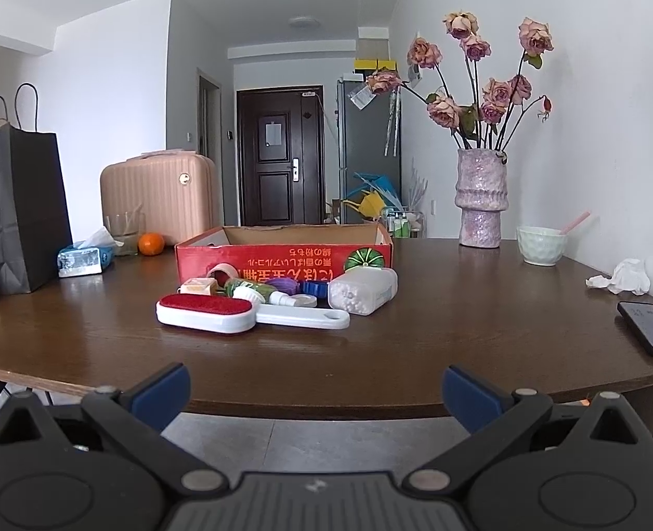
- Do you think the spot at pixel (38, 10) or the spot at pixel (415, 253) is closer to the camera?
- the spot at pixel (415, 253)
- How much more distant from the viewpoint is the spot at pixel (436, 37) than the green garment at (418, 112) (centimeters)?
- not in this picture
